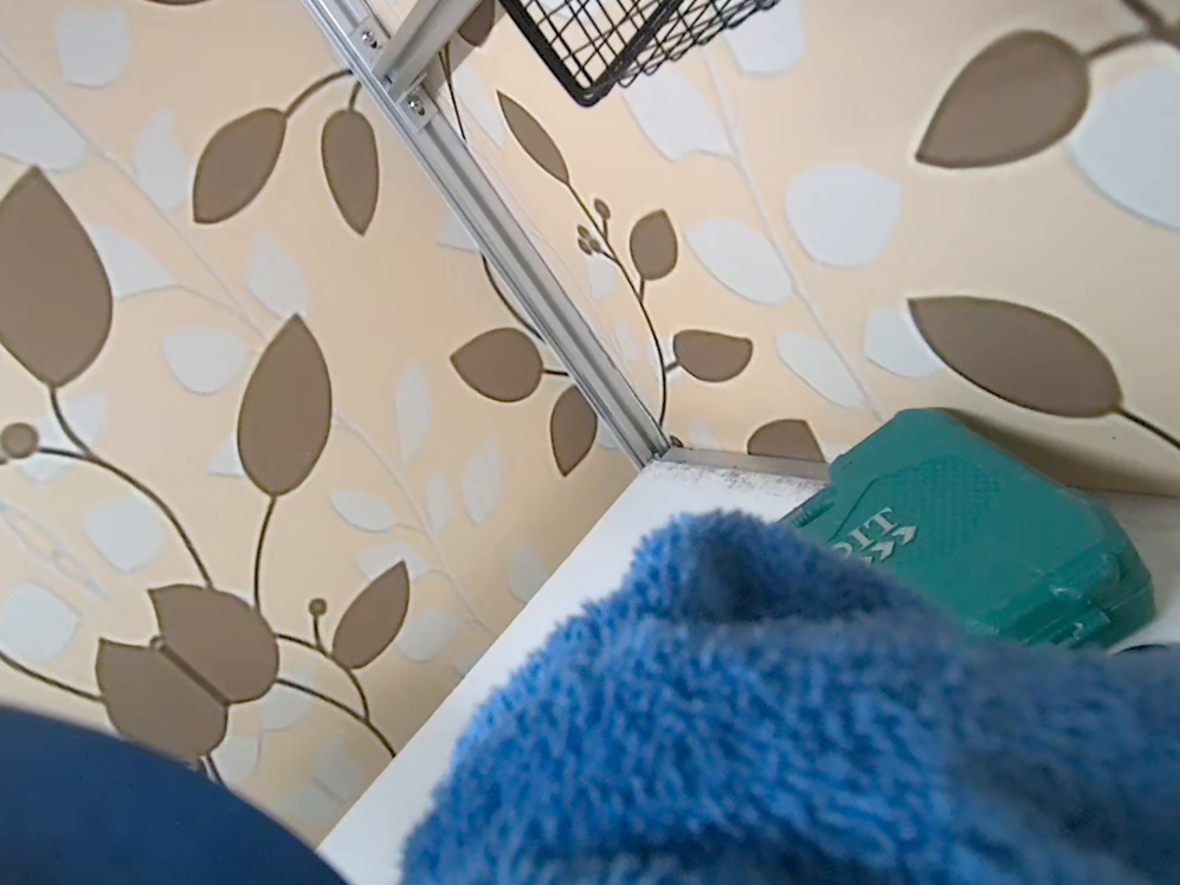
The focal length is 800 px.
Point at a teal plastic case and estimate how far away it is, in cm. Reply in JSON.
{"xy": [1012, 548], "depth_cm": 38.0}
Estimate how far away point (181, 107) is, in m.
0.675
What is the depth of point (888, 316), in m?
0.483
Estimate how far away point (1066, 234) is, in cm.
36.7
